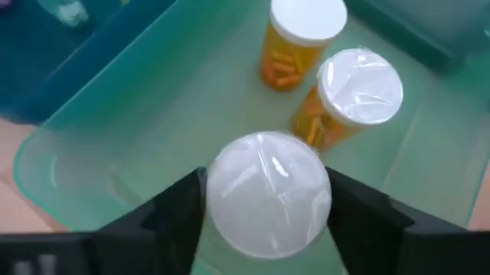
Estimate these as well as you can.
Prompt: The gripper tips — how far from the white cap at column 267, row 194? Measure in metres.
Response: 0.017

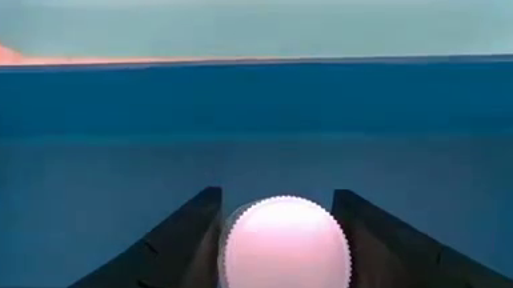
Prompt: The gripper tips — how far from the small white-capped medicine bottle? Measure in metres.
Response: 0.028

